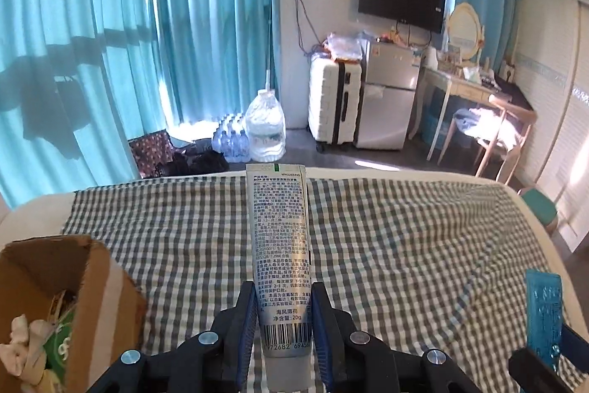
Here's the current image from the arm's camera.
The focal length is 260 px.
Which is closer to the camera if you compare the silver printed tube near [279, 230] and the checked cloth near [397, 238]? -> silver printed tube
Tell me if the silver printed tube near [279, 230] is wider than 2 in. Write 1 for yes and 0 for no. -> 0
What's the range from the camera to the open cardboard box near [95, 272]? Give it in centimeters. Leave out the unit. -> 21.6
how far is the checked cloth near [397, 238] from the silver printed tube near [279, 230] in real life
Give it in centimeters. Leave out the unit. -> 33.9
